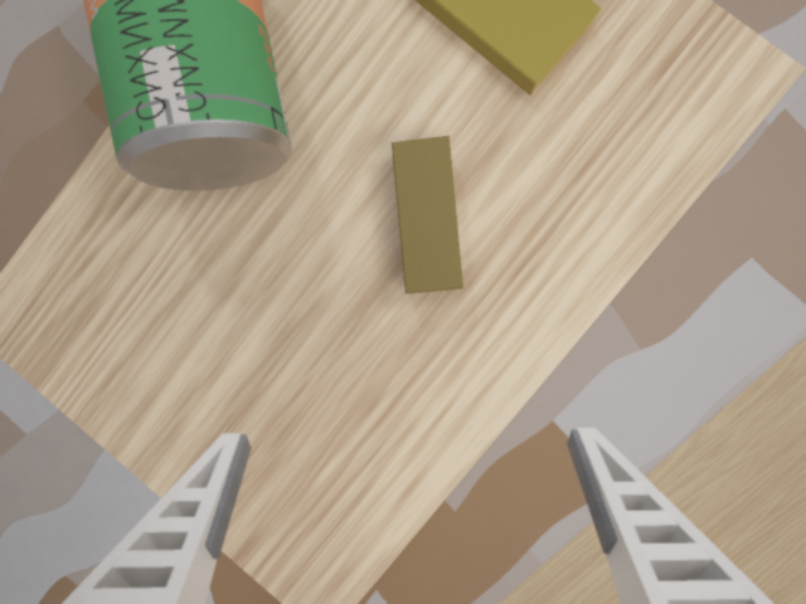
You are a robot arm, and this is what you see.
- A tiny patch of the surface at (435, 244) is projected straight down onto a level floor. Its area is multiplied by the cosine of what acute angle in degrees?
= 0
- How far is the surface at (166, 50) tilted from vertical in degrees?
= 78
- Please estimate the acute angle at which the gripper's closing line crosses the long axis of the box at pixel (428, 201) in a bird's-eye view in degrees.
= 86
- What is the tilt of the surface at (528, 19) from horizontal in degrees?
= 0
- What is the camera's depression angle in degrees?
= 85
